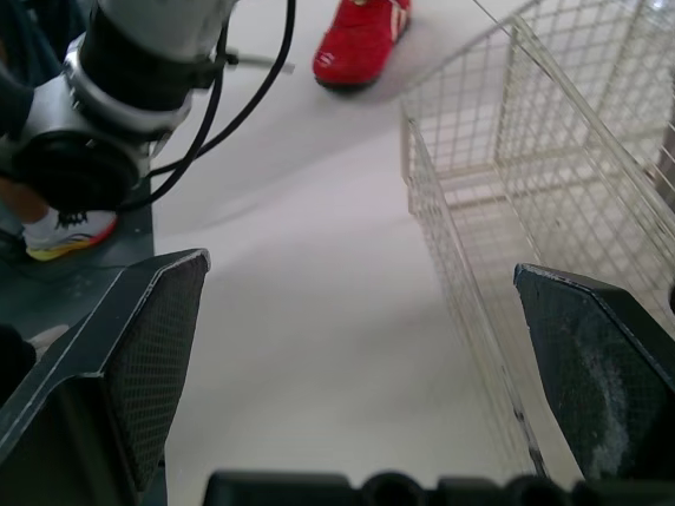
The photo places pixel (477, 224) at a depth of 32 centimetres.
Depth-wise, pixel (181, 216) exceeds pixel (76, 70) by 15 centimetres.
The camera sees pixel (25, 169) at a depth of 25 centimetres.
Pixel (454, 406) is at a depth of 26 centimetres.
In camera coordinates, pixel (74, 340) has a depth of 6 centimetres.
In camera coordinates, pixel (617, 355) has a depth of 7 centimetres.
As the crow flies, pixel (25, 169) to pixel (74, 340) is 24 centimetres.
